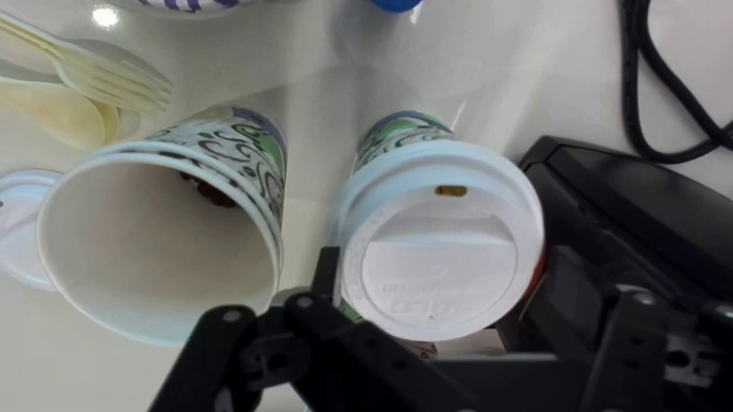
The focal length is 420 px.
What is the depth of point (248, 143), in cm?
19.6
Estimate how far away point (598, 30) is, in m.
0.250
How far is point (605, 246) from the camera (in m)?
0.194
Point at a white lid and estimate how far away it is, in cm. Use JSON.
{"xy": [441, 258], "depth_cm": 17.4}
